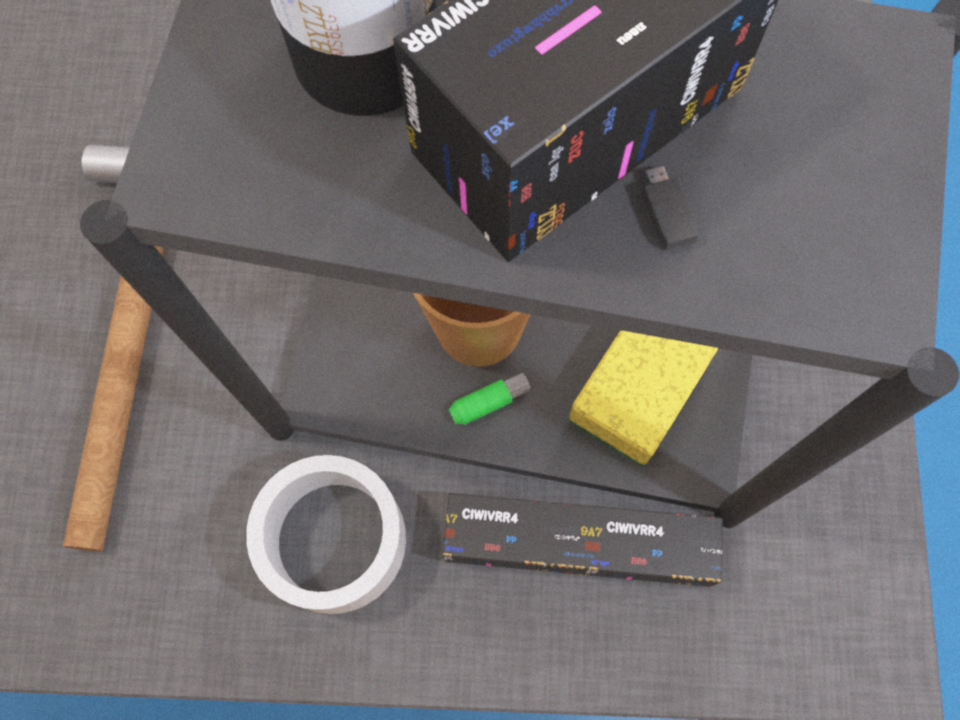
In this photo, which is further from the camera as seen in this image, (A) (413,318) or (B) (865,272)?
(A) (413,318)

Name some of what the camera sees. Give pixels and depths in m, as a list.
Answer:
- plug (488, 399): 0.664 m

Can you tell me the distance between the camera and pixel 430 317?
593 millimetres

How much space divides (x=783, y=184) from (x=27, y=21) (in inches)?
26.42

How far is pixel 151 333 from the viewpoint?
0.71 metres

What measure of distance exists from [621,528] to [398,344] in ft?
0.65

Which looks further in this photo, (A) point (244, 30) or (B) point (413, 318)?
(B) point (413, 318)

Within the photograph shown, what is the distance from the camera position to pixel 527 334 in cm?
69.1

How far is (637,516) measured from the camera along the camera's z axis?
0.63 m

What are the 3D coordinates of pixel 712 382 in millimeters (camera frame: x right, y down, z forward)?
(160, 15, 679)

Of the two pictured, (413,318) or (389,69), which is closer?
(389,69)

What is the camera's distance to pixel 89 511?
0.65 meters

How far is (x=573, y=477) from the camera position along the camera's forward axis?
0.66 m

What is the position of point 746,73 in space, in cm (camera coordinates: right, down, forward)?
(10.2, -11.0, 37.9)

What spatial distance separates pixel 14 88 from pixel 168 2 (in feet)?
0.46

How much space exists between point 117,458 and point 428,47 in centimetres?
45.5

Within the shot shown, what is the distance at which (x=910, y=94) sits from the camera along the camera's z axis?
38.9 centimetres

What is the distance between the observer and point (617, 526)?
0.63 metres
